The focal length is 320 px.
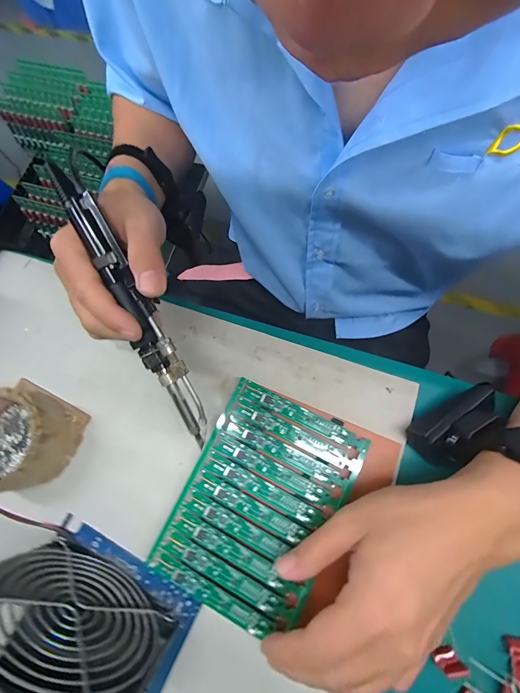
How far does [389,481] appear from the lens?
26.2 cm

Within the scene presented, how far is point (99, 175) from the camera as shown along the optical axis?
592 mm

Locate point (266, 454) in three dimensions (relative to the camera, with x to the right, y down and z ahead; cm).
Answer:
(0.6, 9.1, 26.7)

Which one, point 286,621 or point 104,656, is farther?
point 286,621

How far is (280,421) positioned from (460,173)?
227 millimetres

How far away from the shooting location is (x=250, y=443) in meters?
0.27

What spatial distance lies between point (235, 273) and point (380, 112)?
355mm

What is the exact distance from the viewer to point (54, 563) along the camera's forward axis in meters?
0.23

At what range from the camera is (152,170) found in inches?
11.90

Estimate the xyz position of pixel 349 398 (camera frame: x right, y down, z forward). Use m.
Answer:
(0.078, 0.046, 0.280)

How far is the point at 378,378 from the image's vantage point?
0.29 m

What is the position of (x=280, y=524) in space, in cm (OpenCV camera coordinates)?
(1.6, 14.0, 25.1)

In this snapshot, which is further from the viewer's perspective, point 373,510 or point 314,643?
point 373,510

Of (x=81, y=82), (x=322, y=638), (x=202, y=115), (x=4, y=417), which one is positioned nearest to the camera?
(x=322, y=638)

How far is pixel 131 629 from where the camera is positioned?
0.21 meters

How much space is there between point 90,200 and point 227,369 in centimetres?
17.1

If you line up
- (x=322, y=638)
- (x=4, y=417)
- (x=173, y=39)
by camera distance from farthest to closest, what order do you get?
1. (x=4, y=417)
2. (x=173, y=39)
3. (x=322, y=638)

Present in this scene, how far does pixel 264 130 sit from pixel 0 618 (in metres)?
0.37

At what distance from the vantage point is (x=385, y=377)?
0.952 ft

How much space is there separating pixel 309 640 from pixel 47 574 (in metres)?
0.18

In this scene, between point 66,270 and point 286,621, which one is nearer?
point 66,270

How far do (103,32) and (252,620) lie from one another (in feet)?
1.67

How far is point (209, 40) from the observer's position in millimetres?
223
